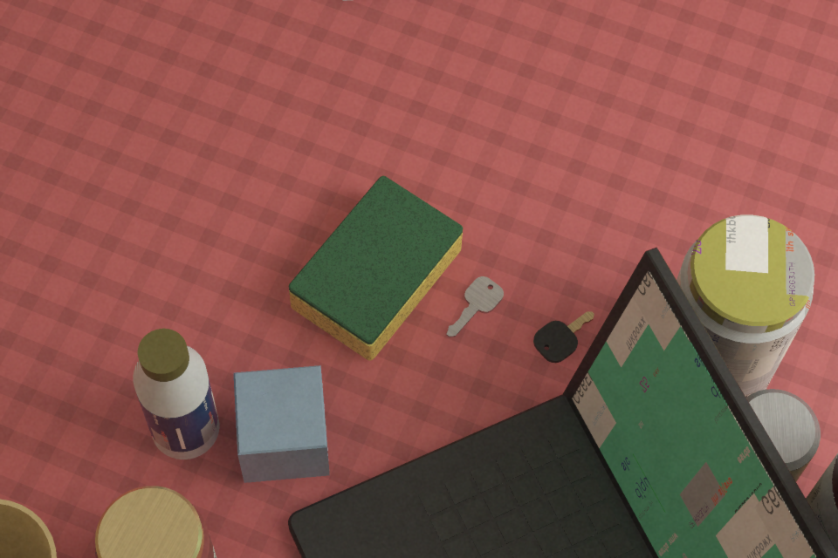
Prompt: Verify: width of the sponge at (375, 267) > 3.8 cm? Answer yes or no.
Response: Yes

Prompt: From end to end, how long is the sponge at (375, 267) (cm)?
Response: About 11.4 cm, I think.

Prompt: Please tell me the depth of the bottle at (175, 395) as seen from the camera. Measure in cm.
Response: I'd estimate 104.6 cm.

